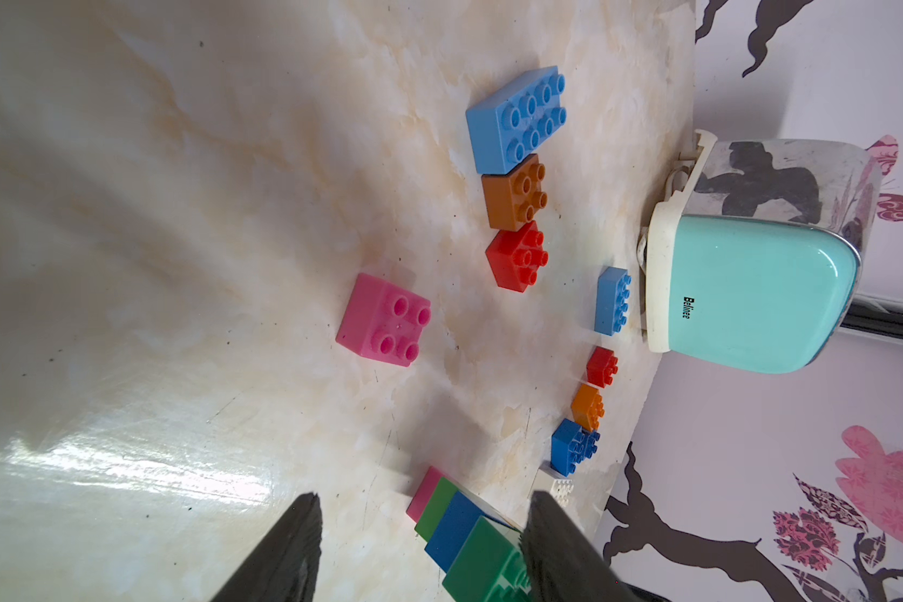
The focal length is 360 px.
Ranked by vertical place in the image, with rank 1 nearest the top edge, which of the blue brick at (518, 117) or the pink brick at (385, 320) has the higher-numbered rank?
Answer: the pink brick
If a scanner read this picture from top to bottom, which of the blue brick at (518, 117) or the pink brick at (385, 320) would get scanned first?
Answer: the blue brick
